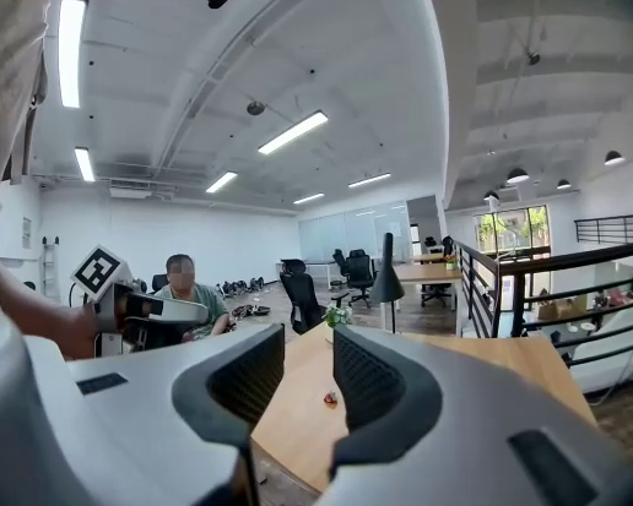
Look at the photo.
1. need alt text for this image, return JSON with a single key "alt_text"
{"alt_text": "Wide-angle view past two gripper jaws toward a wooden desk in a white-walled office with black chairs, a seated person and a black railing."}
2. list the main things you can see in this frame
Gripper jaws, a wooden desk with a small red item, a plant and a dark lamp, office chairs, a seated person, a square black-and-white marker, black railings and ceiling lights.
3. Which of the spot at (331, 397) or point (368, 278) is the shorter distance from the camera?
The spot at (331, 397) is nearer.
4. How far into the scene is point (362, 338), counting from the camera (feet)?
I'd say 0.3 ft.
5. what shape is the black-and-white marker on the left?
Square
